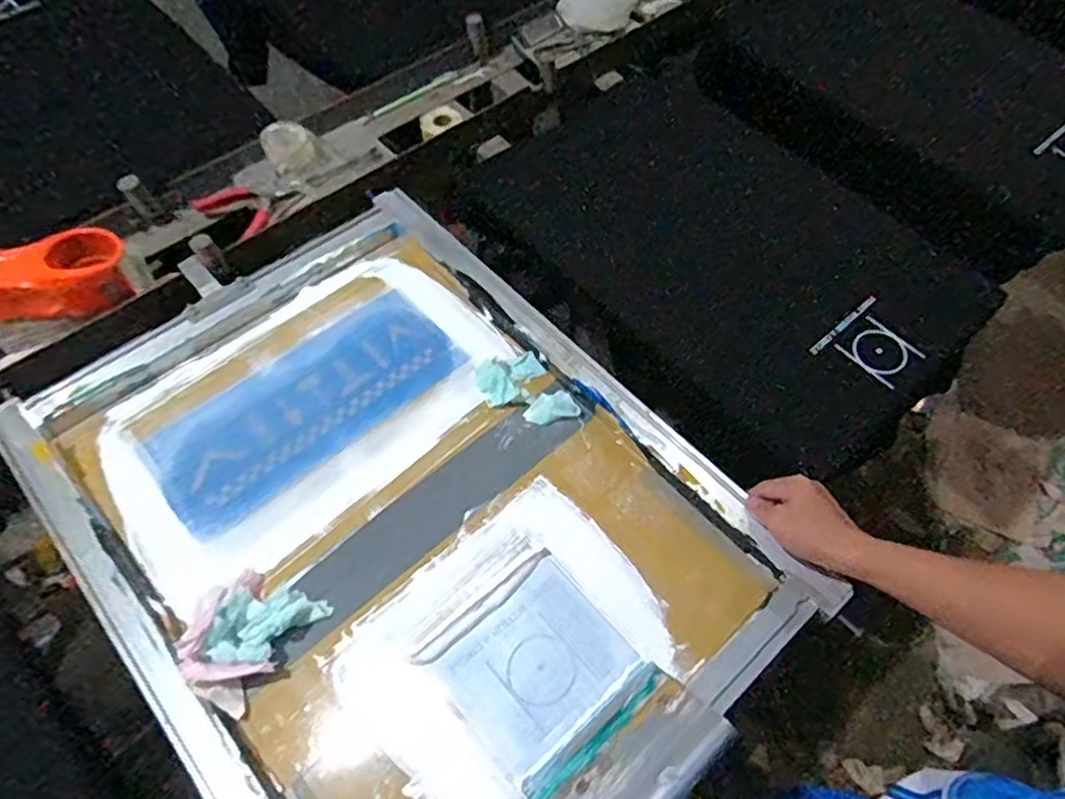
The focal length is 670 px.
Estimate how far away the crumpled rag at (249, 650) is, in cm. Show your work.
Endpoints: (290, 588), (197, 695)
Actual span ≈ 13.0 cm
Span in pixels = sqrt((290 - 197)^2 + (695 - 588)^2) = 142 px
Distance = focal length * actual span / span in pixels = 670 * 13.0 / 142 = 61.3 cm
